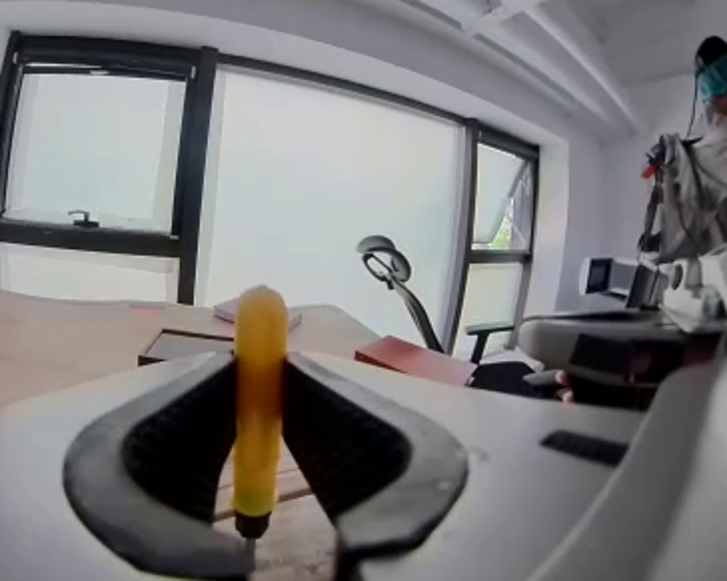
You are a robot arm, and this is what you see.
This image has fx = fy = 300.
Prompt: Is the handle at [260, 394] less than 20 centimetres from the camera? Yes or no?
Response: Yes.

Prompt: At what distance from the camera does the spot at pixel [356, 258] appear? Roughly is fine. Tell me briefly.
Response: Estimated at 172 centimetres.

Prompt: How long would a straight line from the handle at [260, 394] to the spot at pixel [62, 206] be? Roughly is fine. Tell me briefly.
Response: It comes to 144 centimetres.

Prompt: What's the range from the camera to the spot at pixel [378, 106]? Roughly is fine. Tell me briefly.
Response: Its depth is about 155 centimetres.

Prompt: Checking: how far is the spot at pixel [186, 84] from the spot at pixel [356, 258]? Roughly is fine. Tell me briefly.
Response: Straight line: 125 centimetres.

